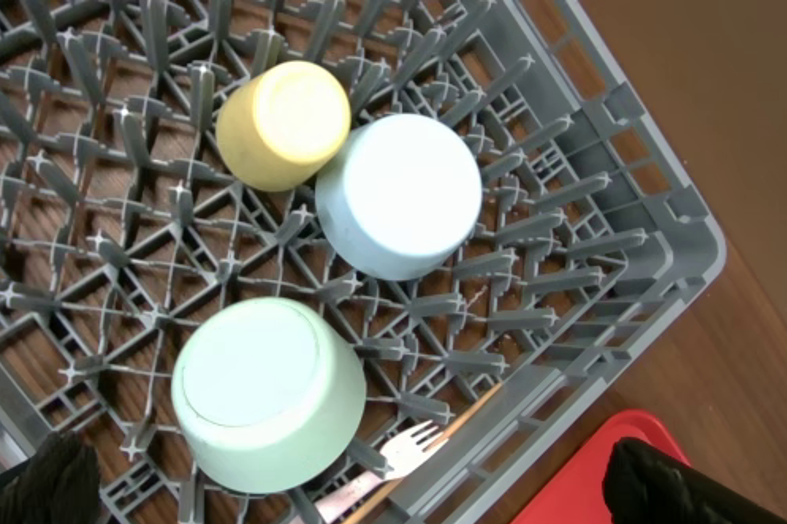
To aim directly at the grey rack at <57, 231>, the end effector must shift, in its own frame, down.
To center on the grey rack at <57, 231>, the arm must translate left.
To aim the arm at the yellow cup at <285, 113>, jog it 4 cm left and 3 cm up.
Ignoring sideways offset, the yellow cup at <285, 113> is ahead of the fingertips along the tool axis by 23 cm.
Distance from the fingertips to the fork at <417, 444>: 27 cm.
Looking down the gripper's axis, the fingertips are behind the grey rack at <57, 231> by 26 cm.
